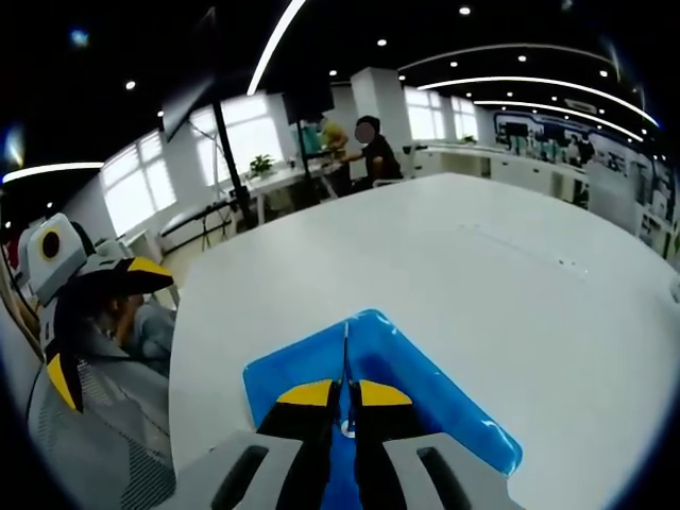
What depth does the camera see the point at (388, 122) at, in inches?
128.2 in

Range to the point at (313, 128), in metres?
1.492 m

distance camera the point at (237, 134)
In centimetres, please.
314.1 cm

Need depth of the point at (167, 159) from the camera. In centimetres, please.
266.7 cm

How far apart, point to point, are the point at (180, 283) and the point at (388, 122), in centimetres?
404.6 cm

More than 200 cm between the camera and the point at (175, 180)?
yes

